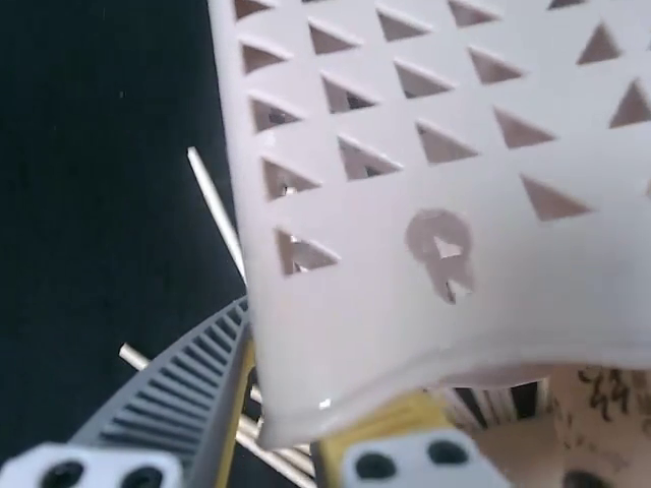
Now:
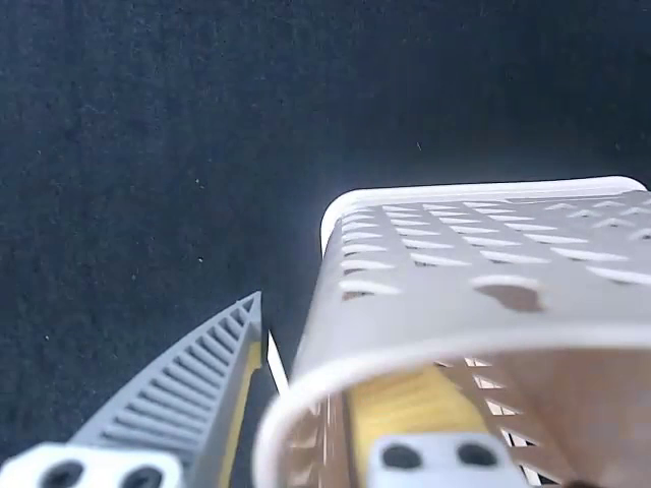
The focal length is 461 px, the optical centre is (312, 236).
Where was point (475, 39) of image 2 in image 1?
out of view
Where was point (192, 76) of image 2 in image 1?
out of view
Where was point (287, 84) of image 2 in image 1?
out of view
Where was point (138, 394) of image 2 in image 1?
on the gripper
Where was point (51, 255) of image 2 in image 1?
out of view
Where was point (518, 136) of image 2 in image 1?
out of view
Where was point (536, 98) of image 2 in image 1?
out of view
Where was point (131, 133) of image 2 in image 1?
out of view
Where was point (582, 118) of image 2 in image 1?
out of view
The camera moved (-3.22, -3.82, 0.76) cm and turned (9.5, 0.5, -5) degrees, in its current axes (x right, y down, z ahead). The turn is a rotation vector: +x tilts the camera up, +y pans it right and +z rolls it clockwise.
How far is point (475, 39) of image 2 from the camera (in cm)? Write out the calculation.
Same point in image 1: out of view, so can't triangulate
Depth ~ 19.7 cm
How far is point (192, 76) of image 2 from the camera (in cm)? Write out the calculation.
Same point in image 1: out of view, so can't triangulate
Depth ~ 20.1 cm
